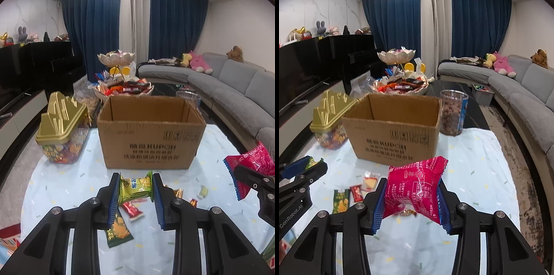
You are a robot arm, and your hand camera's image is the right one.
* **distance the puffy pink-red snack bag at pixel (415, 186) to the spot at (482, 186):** 29.4 cm
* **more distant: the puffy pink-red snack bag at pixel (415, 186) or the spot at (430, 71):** The spot at (430, 71)
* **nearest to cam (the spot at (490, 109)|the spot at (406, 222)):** The spot at (406, 222)
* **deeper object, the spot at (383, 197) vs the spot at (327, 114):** The spot at (327, 114)
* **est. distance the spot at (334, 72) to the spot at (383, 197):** 204.9 cm
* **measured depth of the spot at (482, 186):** 30.1 cm
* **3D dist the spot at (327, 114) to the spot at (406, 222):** 40.2 cm
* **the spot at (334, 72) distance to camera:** 146.4 cm
